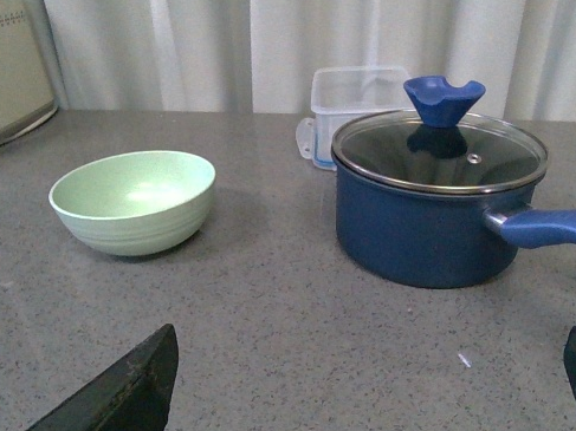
How much distance separates the camera from pixel (24, 241)?
About 17.5in from the camera.
How far from pixel (24, 241) is pixel (166, 302)?
~7.0in
Which lies at a shorter distance from the camera: pixel (561, 295) or pixel (58, 272)?
That would be pixel (561, 295).
What's the depth of pixel (408, 285) in this frame?
14.1in, roughly.
If you measured straight from pixel (43, 158) to pixel (561, 295) with a ruler, what would you get?
Approximately 23.9in.
